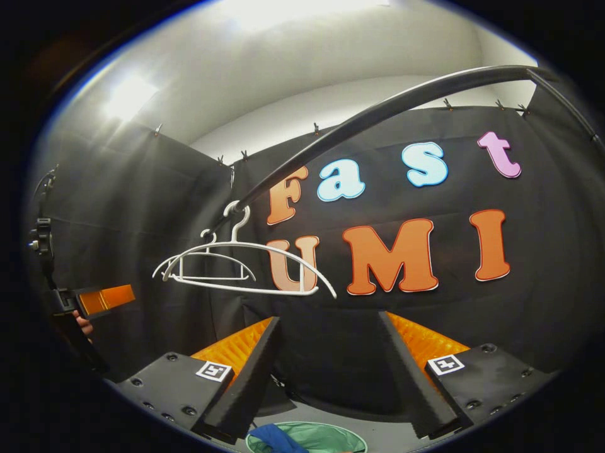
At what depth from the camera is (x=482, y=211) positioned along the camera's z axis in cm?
49.0

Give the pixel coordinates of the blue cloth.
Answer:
[271, 438]

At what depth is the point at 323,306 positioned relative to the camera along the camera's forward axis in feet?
2.62

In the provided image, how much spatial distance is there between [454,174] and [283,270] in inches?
35.57

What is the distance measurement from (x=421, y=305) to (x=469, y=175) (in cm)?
57.6

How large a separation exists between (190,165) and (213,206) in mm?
369

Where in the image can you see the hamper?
[322, 435]

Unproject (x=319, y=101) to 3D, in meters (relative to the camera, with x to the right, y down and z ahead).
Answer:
(0.104, -1.106, 1.292)

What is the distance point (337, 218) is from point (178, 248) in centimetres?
87.8

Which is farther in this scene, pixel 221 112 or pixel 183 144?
pixel 221 112

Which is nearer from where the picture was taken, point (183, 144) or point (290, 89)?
point (183, 144)

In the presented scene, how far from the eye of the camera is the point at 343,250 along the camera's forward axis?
77.9 centimetres

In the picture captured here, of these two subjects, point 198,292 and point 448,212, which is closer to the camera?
point 448,212

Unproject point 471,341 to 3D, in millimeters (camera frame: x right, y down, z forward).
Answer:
(586, 467, 406)

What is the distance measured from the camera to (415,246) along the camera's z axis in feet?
2.02

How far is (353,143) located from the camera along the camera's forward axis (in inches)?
33.76

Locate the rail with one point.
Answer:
[391,107]

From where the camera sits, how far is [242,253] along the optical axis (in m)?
1.17

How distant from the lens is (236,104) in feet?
5.56

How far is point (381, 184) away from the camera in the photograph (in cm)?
73.8
